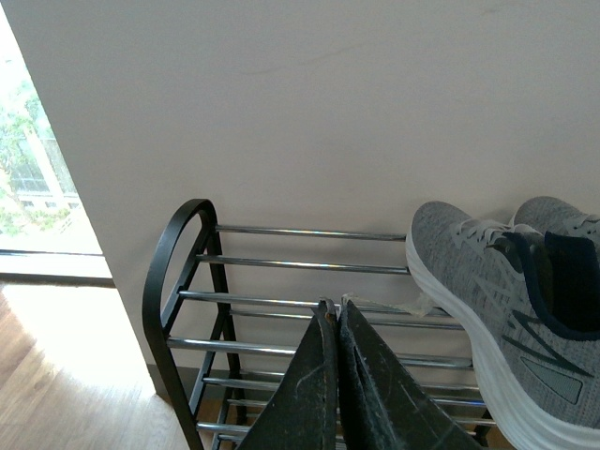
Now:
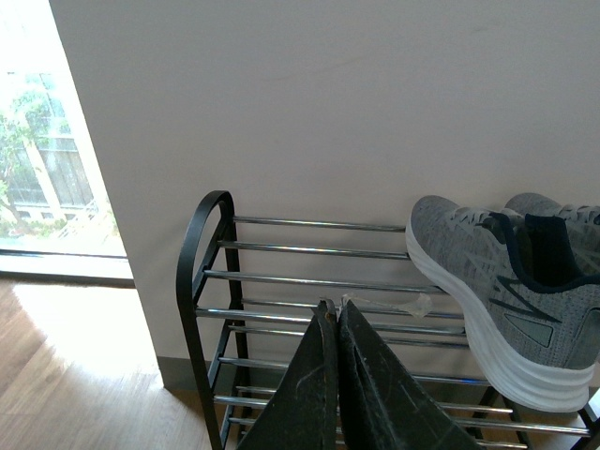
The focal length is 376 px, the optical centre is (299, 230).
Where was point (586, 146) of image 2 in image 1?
out of view
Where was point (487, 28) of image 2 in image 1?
[499, 11]
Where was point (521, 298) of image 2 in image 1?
[542, 341]
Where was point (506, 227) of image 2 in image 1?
[523, 252]
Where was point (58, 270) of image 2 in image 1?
[48, 270]
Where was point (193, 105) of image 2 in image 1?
[168, 103]
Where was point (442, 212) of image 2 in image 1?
[447, 223]
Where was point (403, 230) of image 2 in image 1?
[403, 239]
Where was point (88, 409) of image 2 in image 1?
[77, 418]
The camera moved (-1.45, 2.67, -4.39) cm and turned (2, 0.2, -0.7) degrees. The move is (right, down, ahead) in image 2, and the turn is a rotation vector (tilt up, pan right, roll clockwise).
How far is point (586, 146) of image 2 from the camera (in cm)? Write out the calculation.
Same point in image 1: out of view, so can't triangulate
Estimated depth ≈ 46.5 cm
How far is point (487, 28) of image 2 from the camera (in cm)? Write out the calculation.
Same point in image 1: (499, 11)
Lens distortion: small
With the camera's turn undone = (499, 11) rotated by (-2, -0.2, 0.7) degrees = (496, 31)
Shift in x = 496 − 487 = 9 px, too small to triangulate
Estimated depth ≈ 39.7 cm
